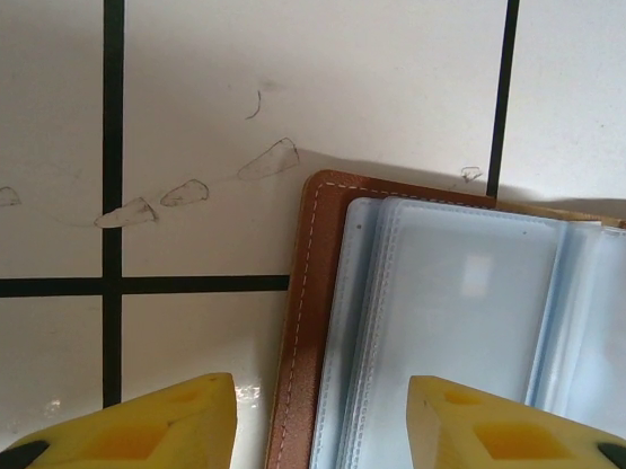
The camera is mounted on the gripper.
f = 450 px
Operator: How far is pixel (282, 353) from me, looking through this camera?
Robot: Around 0.107 meters.
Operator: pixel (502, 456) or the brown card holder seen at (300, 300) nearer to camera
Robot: Pixel (502, 456).
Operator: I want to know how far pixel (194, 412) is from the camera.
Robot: Around 0.073 meters.
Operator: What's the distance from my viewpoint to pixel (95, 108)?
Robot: Around 0.092 meters.
